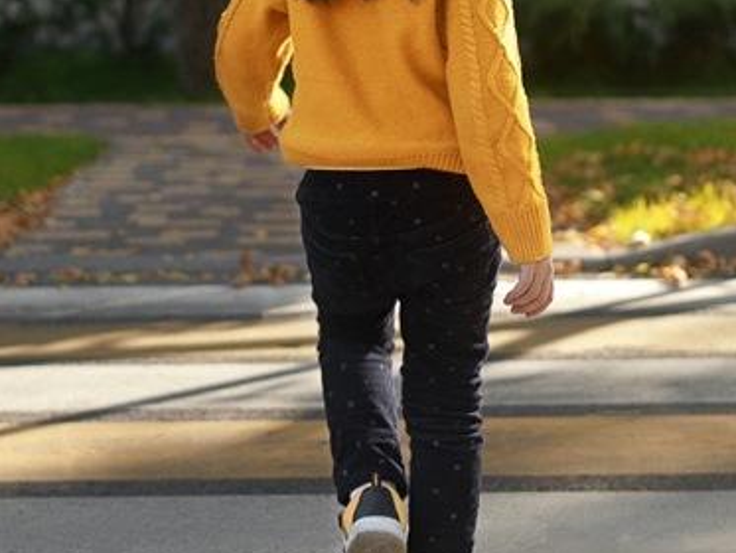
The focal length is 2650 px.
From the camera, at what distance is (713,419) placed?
6.88m

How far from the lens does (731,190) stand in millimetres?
11328

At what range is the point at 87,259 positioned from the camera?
10332 millimetres

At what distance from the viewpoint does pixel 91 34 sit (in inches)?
832

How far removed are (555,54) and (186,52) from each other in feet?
9.08

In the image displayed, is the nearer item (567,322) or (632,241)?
(567,322)

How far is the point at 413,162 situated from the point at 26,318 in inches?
189

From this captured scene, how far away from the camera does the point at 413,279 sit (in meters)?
4.40

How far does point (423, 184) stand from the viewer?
4.39m

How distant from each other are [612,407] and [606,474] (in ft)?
2.99

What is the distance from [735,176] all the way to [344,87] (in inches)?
308

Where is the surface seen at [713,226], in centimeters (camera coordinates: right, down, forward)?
(138, -20, 1059)

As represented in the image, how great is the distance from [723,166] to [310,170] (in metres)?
8.06

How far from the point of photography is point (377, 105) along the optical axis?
4.36 meters

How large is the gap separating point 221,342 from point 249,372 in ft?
2.04

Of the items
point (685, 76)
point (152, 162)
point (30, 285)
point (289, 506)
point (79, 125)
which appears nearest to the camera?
point (289, 506)

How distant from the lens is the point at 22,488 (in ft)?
20.0

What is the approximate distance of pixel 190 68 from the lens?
18.2 metres

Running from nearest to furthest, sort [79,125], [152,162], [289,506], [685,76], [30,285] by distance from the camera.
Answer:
[289,506], [30,285], [152,162], [79,125], [685,76]

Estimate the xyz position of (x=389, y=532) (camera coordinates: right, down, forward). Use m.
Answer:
(0.04, 0.42, 4.39)

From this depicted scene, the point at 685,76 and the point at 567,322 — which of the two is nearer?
the point at 567,322

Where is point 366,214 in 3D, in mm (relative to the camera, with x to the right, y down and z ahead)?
(-3, -103, 4386)

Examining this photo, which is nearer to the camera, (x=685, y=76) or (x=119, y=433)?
(x=119, y=433)
